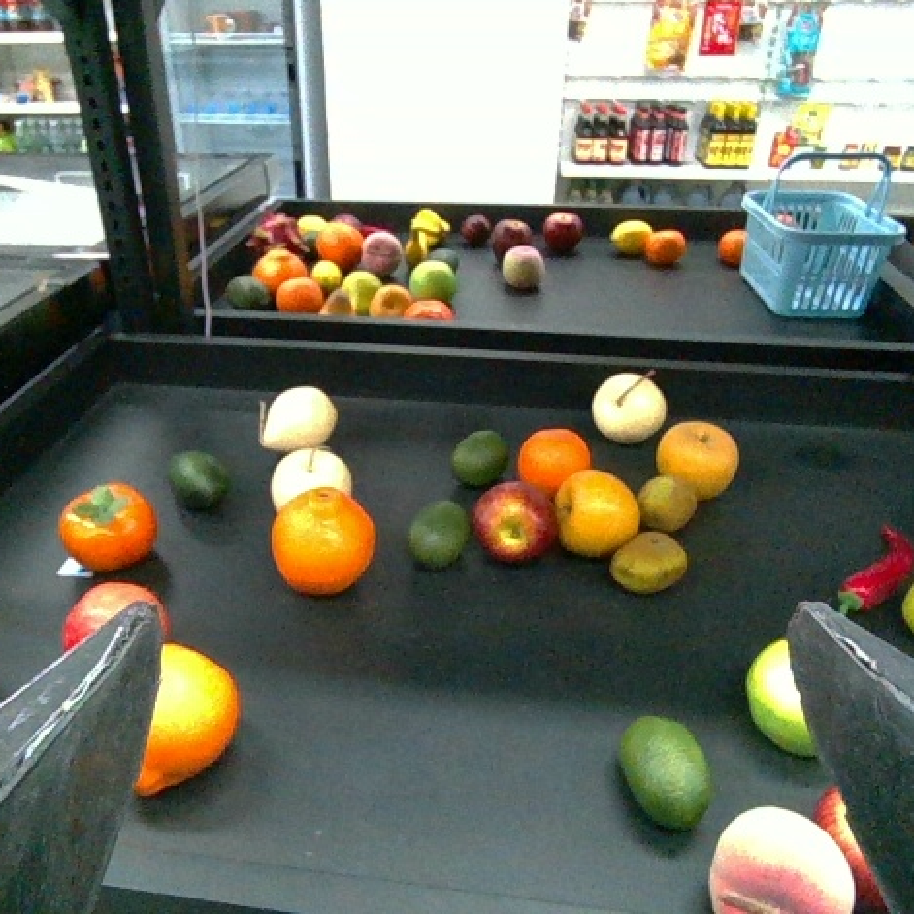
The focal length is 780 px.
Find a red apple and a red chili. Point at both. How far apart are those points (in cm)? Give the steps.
Red apple: pixel (515, 517), depth: about 73.7 cm
Red chili: pixel (868, 585), depth: about 68.6 cm
Offset across the image: about 31.5 cm
Depth offset = 73.7 - 68.6 = 5.1 cm
Distance = sqrt(offset across the image^2 + depth offset^2) = sqrt(31.5^2 + 5.1^2) = 31.9 cm
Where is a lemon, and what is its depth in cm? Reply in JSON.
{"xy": [631, 233], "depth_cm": 163.8}
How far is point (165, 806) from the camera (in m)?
0.536
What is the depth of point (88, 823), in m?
0.082
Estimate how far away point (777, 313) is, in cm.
135.1
